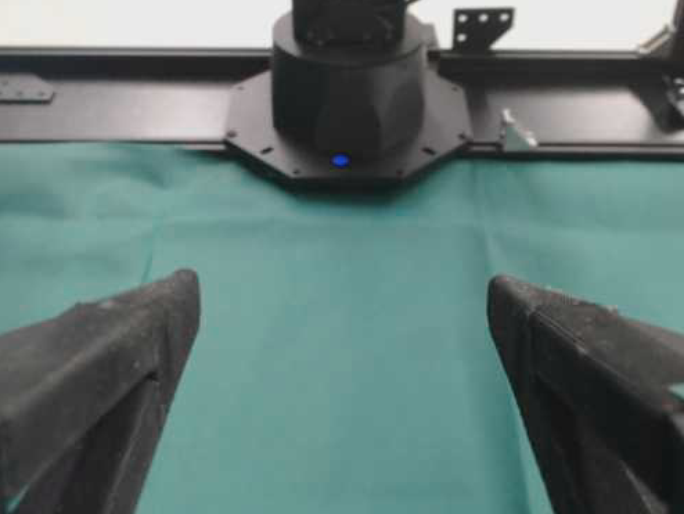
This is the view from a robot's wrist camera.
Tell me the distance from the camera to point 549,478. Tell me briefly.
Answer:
Roughly 14.1 cm from the viewpoint.
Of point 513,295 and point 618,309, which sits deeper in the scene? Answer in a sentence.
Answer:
Point 618,309 is further away.
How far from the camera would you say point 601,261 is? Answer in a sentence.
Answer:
I'd say 60.1 cm.
